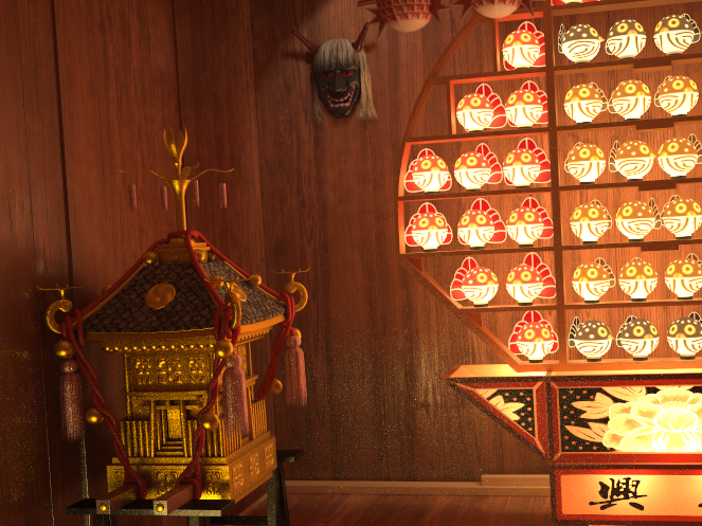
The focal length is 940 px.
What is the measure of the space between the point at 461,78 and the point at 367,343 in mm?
1362

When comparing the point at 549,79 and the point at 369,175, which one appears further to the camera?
the point at 369,175

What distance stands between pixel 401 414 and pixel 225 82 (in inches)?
65.8

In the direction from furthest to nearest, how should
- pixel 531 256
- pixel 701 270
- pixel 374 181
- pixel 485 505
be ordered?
pixel 374 181
pixel 485 505
pixel 531 256
pixel 701 270

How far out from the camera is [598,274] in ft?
11.1

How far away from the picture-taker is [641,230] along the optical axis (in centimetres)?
336

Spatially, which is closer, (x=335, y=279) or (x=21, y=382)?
(x=21, y=382)

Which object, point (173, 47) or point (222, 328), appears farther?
point (173, 47)

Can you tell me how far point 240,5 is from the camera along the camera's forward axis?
427cm

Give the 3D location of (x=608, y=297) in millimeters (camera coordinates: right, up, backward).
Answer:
(1115, -151, -3997)

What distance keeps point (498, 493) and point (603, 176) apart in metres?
1.45

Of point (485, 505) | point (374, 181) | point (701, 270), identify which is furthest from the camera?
point (374, 181)

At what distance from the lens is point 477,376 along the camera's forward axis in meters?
3.74

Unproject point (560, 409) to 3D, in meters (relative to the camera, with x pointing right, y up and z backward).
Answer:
(0.76, -0.53, -3.33)

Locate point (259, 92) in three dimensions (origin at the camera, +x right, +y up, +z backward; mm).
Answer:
(-420, 791, -4390)

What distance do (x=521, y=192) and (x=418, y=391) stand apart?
1.19m

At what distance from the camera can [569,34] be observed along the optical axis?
3410mm

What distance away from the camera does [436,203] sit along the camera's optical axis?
13.7 feet

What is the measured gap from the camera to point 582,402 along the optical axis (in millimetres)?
3307

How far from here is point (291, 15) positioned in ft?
14.2

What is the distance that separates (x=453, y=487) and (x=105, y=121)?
2.16 meters

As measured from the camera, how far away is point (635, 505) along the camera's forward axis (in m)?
3.27

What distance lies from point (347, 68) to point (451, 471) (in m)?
1.87
